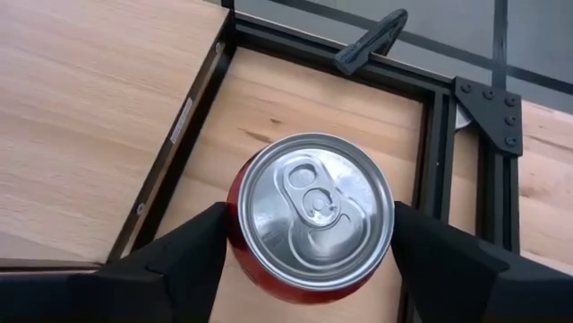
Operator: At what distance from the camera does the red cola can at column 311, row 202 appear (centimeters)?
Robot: 9.6 cm
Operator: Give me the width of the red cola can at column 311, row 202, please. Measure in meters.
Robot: 0.054 m
